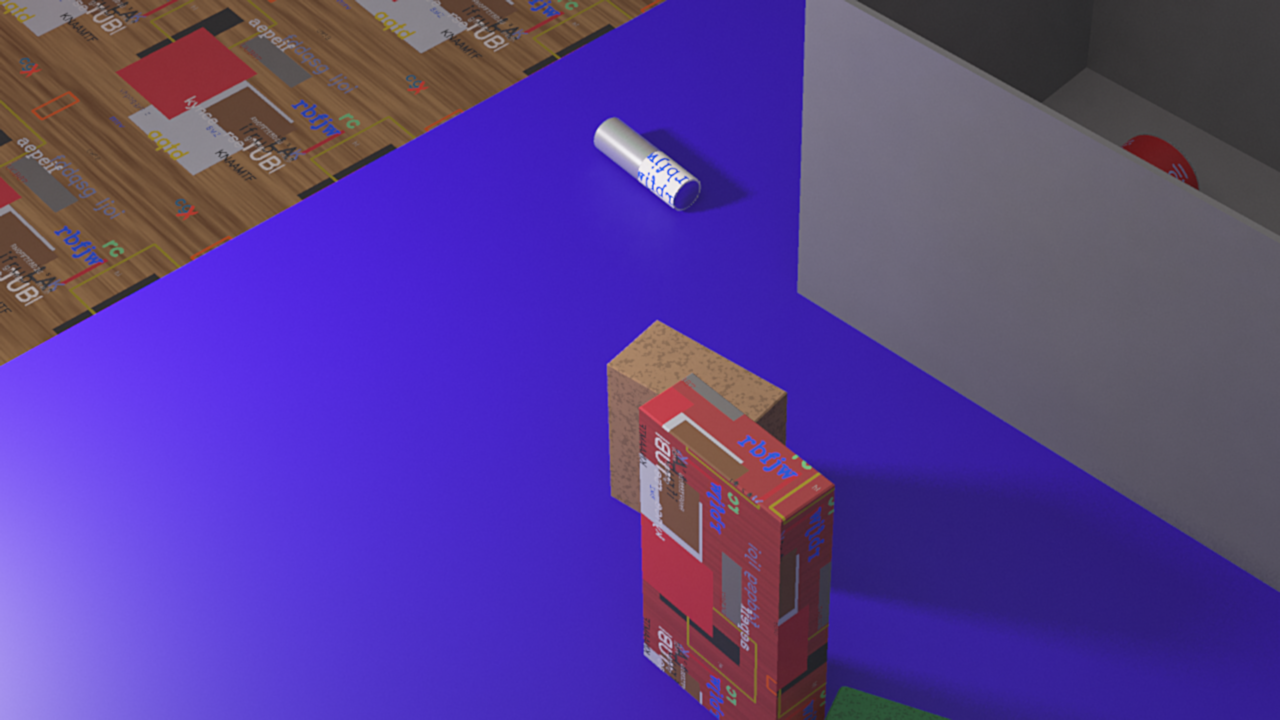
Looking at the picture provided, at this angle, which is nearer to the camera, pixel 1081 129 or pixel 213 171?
pixel 1081 129

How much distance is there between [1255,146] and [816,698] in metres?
0.491

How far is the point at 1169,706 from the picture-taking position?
154.0 cm

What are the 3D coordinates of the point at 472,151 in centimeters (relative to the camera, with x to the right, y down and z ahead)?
(-9.7, -12.1, 183.0)

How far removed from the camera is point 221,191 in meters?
2.884

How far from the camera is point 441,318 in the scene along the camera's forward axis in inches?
68.29

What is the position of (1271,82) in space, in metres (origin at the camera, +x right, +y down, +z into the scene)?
(0.353, -0.155, 1.768)

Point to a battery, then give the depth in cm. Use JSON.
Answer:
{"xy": [647, 164], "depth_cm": 179.2}

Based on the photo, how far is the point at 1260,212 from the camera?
5.839 feet

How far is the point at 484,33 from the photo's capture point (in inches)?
119.49

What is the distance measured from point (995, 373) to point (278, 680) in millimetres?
407

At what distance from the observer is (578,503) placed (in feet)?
5.374

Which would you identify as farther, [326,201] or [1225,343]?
[326,201]

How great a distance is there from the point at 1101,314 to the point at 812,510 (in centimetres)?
24.2

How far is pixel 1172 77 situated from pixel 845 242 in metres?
0.260

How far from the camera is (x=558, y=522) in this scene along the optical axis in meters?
1.629

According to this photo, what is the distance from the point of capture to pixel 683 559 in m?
1.480

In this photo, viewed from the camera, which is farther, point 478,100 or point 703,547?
point 478,100
